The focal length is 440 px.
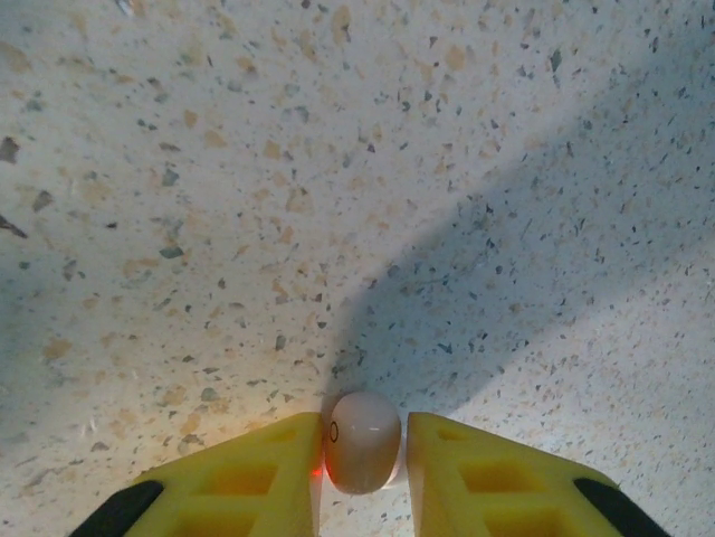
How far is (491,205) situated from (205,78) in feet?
0.21

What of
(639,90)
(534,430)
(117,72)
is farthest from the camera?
(534,430)

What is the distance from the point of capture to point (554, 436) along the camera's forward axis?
0.460 feet

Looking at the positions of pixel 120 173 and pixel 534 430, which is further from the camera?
pixel 534 430

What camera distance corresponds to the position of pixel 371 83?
77mm

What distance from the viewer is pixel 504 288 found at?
108 millimetres

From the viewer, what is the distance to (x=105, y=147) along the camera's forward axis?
6.1 cm

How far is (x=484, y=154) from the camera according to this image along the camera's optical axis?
0.09m

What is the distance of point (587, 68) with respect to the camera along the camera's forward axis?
9.9 centimetres

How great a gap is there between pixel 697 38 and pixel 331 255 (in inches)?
4.51

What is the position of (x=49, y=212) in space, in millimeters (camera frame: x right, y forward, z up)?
(-43, 61, 9)

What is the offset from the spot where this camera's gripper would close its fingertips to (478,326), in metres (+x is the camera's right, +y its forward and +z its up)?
(0.028, 0.015, 0.022)

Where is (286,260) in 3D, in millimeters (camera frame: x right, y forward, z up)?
(-13, 79, 2)

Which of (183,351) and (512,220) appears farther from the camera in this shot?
(512,220)

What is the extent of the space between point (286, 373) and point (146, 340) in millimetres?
27

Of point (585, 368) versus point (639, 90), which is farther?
point (585, 368)

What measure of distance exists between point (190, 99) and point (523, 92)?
0.07 m

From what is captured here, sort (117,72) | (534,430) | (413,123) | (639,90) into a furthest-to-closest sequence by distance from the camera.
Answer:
1. (534,430)
2. (639,90)
3. (413,123)
4. (117,72)

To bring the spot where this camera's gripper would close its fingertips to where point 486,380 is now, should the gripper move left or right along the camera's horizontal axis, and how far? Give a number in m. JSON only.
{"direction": "right", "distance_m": 0.032}

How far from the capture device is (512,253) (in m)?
0.11

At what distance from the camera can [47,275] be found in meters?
0.06

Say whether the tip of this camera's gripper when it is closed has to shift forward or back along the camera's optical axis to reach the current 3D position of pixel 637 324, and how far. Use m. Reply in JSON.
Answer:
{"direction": "forward", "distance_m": 0.050}

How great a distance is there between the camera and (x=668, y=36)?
0.11 meters

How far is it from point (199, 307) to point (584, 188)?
9.6 centimetres

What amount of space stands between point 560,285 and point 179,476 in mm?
101

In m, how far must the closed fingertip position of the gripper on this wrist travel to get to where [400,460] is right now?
0.02

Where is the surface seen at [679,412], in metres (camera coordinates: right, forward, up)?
(0.133, 0.180, -0.058)
